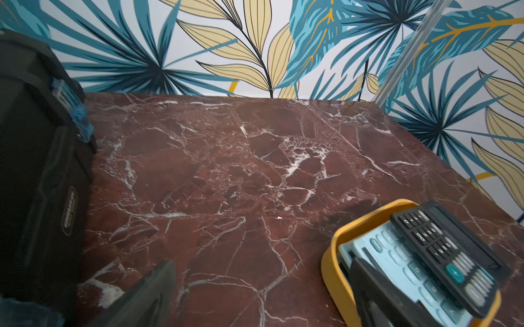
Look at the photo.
Pick whichever of the black calculator and the large black toolbox @ (46,177) is closer to the fingertips. Answer: the large black toolbox
